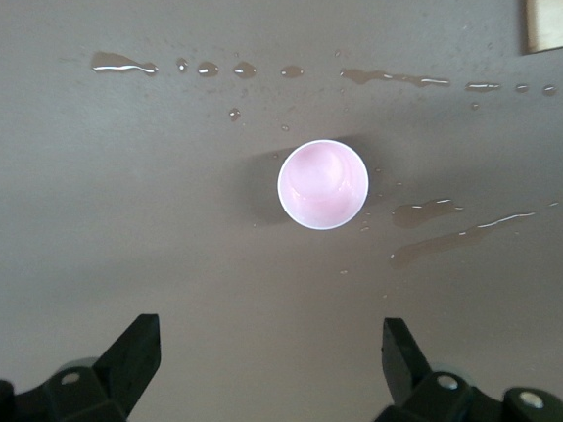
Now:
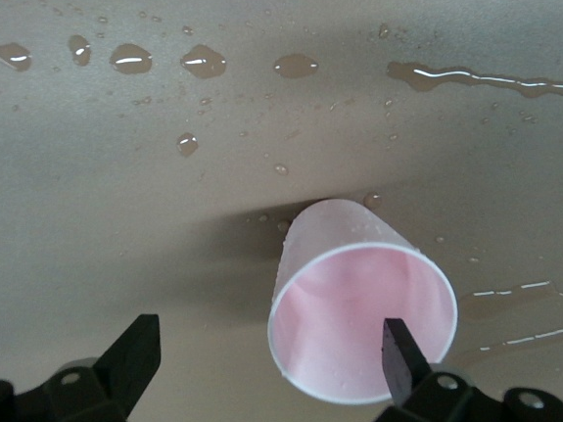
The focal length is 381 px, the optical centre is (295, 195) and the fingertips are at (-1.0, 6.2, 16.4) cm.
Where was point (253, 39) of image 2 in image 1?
[270, 58]
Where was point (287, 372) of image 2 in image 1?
[290, 214]
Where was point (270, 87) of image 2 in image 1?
[279, 83]
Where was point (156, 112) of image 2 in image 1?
[218, 97]
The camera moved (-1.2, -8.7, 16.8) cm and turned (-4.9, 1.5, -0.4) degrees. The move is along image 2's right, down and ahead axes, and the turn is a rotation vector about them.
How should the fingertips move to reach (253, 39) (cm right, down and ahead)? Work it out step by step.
Match in image 1: (270, 58)
Lens distortion: small, but the shift is too small to rely on once the turn is undone
Estimated depth ~ 19.2 cm
Right of the camera = (x - centre x) * depth / focal length = (253 - 295) * 19.2 / 381 = -2.1 cm
Down from the camera = (y - centre y) * depth / focal length = (39 - 195) * 19.2 / 381 = -7.9 cm
Offset = (right, down, depth) - fingertips = (-2.1, -7.9, 19.2) - (-1.0, 6.2, 16.4) = (-1.1, -14.1, 2.8) cm
Would closing now pinch that exact spot? no
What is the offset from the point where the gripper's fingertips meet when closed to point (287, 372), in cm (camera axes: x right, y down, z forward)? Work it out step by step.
Match in image 1: (290, 214)
Lens distortion: small
Without the rotation = (290, 214) rotated by (4.9, -1.5, 0.4) degrees = (280, 181)
Parallax in y = 181 - 372 = -191 px
Pixels from centre = 181 - 195 = -14 px
Depth = (focal length * move down - pixels from centre * move ahead) / parallax = (381 * (-8.7) - (-14) * 16.8) / (-191) = (-3314.7 - (-235.2)) / (-191) = -3079.5 / (-191) = 16.1 cm
Right of the camera = (x - centre x) * depth / focal length = (287 - 295) * 16.1 / 381 = -0.3 cm
Down from the camera = (y - centre y) * depth / focal length = (372 - 195) * 16.1 / 381 = 7.5 cm
Offset = (right, down, depth) - fingertips = (-0.3, 7.5, 16.1) - (-1.0, 6.2, 16.4) = (0.7, 1.3, -0.3) cm
Would closing now pinch that exact spot? maybe
